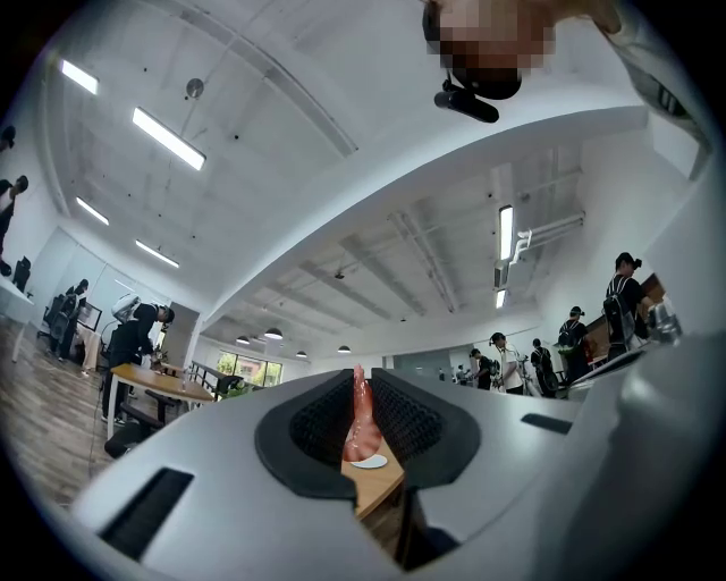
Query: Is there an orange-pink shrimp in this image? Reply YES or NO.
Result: YES
